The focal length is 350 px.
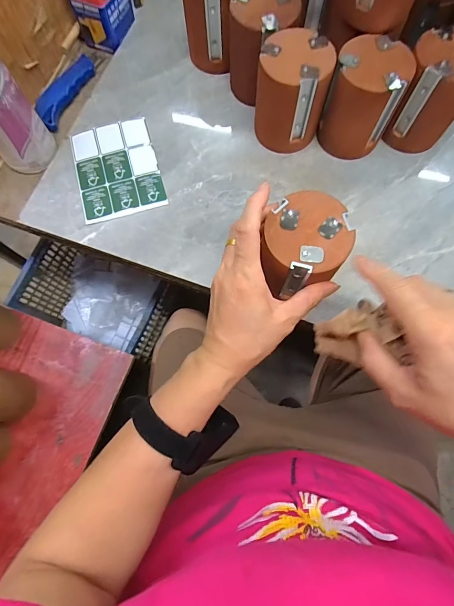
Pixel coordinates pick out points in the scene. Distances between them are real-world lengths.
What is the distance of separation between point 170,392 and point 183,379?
1.5cm

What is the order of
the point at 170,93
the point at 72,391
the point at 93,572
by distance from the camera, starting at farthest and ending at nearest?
1. the point at 72,391
2. the point at 170,93
3. the point at 93,572

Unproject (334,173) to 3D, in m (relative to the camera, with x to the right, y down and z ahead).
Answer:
(0.136, -0.163, 0.436)

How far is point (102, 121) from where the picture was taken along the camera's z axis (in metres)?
0.459

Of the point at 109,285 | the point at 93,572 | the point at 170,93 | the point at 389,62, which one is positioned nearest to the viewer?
the point at 93,572

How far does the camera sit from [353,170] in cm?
43.5

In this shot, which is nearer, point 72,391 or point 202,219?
point 202,219

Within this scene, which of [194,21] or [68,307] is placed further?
[68,307]

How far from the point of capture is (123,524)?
0.266m

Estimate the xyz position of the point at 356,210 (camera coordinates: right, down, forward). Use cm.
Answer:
(15.6, -11.1, 41.6)

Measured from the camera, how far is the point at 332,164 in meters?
0.440

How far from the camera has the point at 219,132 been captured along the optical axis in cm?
45.6

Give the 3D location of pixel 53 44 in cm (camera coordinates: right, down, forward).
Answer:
(-23.8, -35.5, 47.5)

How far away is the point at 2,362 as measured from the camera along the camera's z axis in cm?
63.6

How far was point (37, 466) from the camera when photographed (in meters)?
0.588

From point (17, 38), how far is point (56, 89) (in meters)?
0.064

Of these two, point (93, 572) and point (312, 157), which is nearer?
point (93, 572)

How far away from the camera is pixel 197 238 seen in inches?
16.25

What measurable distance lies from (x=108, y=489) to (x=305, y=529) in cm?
16.1

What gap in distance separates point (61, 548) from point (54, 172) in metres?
0.408

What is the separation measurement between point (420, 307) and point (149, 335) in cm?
77.7

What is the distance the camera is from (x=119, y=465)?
275mm

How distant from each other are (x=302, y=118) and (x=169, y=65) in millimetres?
224
